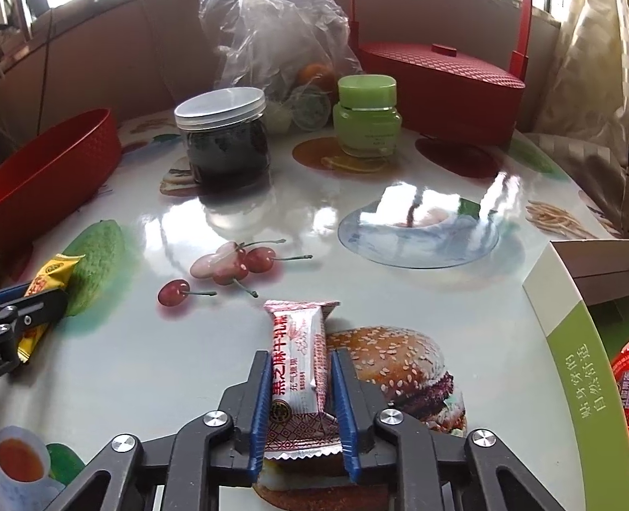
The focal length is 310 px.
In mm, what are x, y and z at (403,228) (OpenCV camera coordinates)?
(56, -17, 187)

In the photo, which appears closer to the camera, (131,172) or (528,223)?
(528,223)

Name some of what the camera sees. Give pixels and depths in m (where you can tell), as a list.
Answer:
- green box [587,364]
- pink-white bar [299,364]: 0.107 m

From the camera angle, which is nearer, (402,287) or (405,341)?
(405,341)

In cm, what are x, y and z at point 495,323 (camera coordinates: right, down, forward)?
(9.6, 3.4, 13.8)

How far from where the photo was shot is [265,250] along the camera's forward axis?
17.7cm

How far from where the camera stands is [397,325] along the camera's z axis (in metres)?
0.140

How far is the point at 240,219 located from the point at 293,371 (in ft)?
0.392

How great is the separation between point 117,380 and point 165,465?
0.292ft

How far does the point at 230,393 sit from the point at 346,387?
0.121 ft

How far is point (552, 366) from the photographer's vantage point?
0.117 meters

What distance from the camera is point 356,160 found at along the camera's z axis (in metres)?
0.245

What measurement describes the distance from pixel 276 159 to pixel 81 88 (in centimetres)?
40.5

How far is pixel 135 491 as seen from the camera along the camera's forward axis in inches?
1.76

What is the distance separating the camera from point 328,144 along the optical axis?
26.7 centimetres

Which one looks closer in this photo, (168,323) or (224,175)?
(168,323)

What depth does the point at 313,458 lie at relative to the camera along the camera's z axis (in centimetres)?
9.8

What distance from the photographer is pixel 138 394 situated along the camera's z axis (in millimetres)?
115
